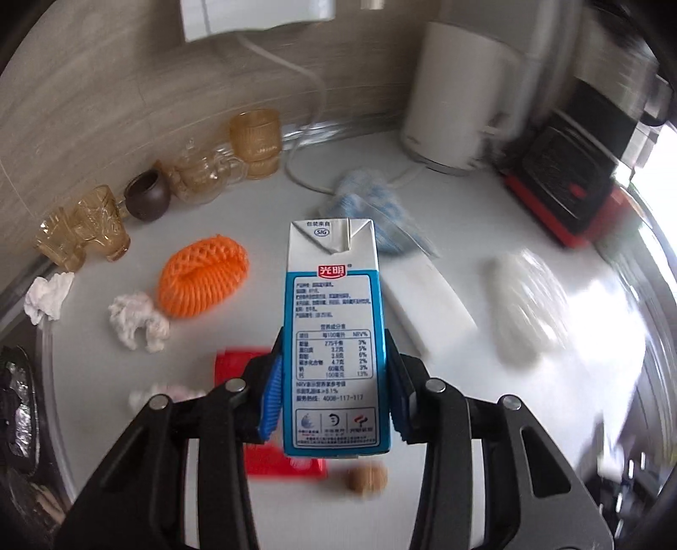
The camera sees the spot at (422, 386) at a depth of 7.6 centimetres.
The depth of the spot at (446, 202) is 33.9 centimetres.
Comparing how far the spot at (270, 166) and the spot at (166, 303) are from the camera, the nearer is the spot at (166, 303).
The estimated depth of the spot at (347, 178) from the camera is 32.9 centimetres.
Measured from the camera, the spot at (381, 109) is 42.5 centimetres away.
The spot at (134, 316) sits 18.8 centimetres from the camera.
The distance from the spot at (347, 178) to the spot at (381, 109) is 22.7 centimetres.
